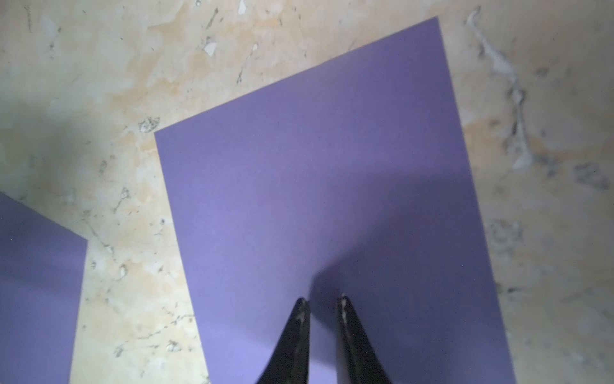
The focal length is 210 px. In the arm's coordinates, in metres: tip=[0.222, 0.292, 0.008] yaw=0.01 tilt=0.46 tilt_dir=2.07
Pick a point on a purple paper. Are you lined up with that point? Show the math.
Purple paper: pixel (318, 176)
Spot straight below the gripper: (317, 309)
Error right in the image ≈ 0.000 m
Error up in the image ≈ 0.055 m
Image right, in the arm's axes = (cos(yaw), sin(yaw)) = (cos(0.01), sin(0.01)) = (1.000, 0.010)
Image up, in the arm's axes = (-sin(yaw), cos(yaw)) = (-0.010, 1.000)
Move = error right * image right + error up * image up = 0.000 * (1.000, 0.010) + 0.055 * (-0.010, 1.000) = (-0.001, 0.055) m
Goal = tip + move = (0.222, 0.292) + (-0.001, 0.055) = (0.221, 0.347) m
Distance to move = sqrt((-0.001)^2 + 0.055^2) = 0.055 m
Lined up (within 0.02 m)? 0.055 >= 0.02, so no
